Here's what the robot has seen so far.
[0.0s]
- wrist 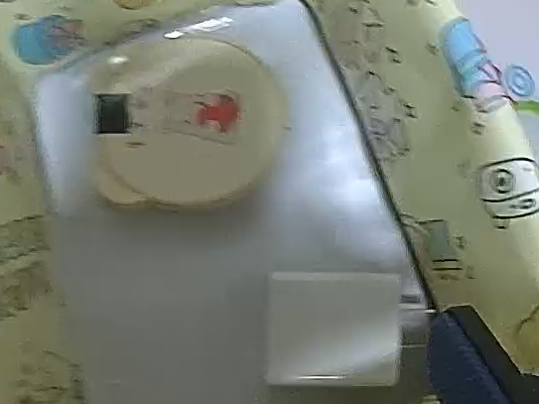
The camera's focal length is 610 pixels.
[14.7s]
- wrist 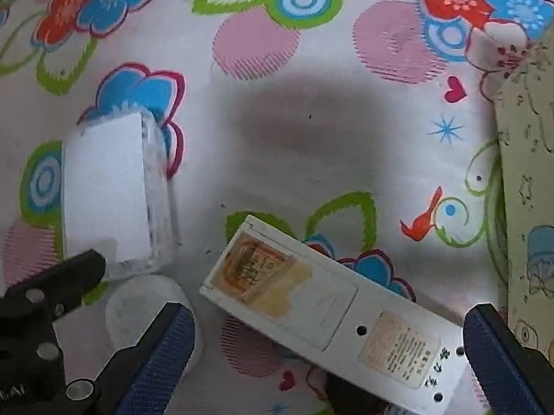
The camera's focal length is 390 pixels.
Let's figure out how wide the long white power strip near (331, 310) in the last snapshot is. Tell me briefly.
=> Something like 4.4 centimeters.
